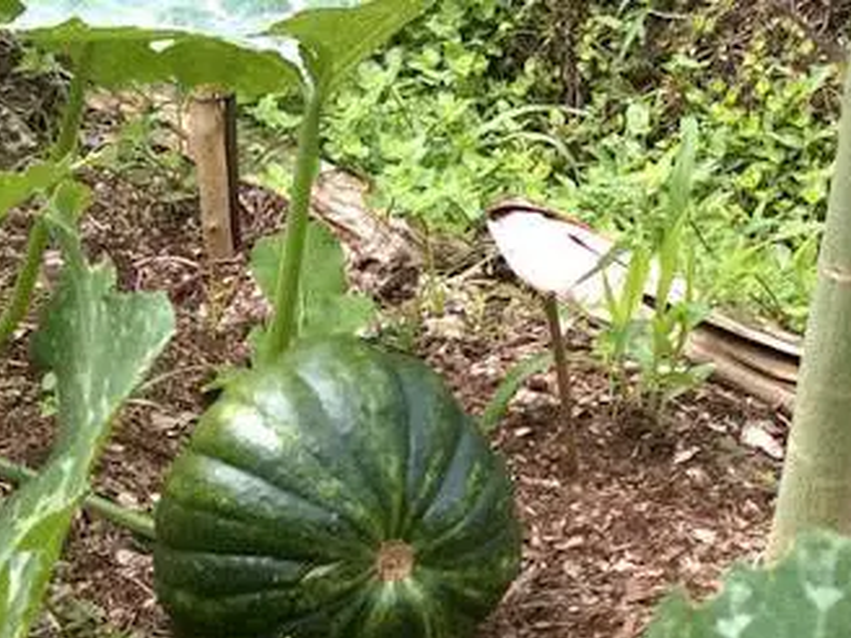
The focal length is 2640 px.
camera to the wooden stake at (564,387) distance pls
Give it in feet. 5.0 feet
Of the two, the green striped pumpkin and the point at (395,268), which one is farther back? The point at (395,268)
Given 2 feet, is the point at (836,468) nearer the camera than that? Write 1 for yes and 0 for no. 0
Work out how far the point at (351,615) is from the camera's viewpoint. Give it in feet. 4.5 feet
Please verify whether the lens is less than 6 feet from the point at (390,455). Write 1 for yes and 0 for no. 1
